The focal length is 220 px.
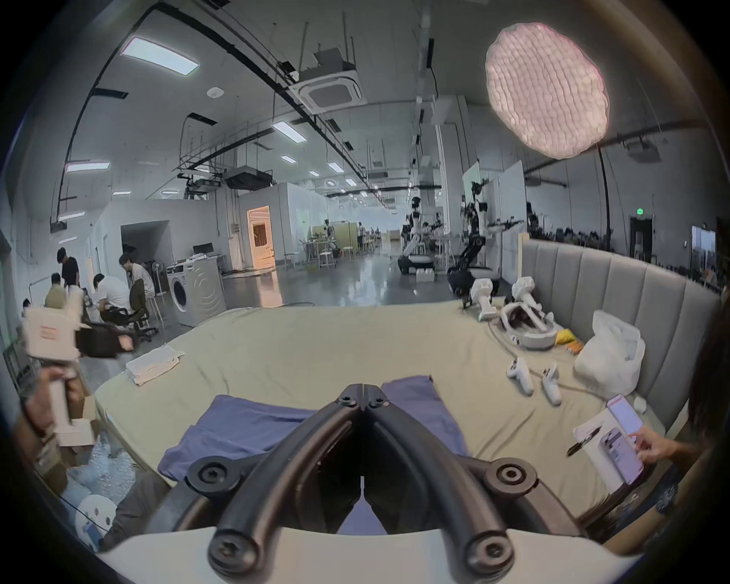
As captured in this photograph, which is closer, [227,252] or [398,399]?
[398,399]

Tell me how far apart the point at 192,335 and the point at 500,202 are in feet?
13.297

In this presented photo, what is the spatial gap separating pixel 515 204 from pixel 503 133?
18.874 feet

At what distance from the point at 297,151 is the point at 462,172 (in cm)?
560.6

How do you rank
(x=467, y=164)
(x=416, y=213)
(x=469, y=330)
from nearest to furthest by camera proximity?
1. (x=469, y=330)
2. (x=416, y=213)
3. (x=467, y=164)

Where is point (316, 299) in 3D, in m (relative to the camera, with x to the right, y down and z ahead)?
(-0.757, 0.103, 3.274)

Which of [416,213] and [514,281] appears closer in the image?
[514,281]

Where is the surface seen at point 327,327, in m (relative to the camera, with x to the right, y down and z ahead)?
(-0.176, 0.163, 0.980)

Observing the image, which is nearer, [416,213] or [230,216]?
[416,213]

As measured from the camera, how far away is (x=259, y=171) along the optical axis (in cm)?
596.6

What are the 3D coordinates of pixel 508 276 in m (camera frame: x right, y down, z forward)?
(2.212, -0.238, 2.861)

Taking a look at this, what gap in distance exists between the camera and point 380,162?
7.163 m

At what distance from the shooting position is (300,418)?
0.453 metres

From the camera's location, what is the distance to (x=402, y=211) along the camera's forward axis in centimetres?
718.4

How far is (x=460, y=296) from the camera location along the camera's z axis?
2670mm

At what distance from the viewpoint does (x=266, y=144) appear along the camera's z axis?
6077 mm

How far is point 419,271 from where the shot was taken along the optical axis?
12.143 feet

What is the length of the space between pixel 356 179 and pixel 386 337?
7.692 m

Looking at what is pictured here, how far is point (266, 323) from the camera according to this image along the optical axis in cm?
107.5

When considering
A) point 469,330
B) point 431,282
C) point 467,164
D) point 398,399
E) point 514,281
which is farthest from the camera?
point 467,164

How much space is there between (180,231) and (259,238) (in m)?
2.991

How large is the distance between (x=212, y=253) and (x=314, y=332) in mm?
7822

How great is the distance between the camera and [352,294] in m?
3.396
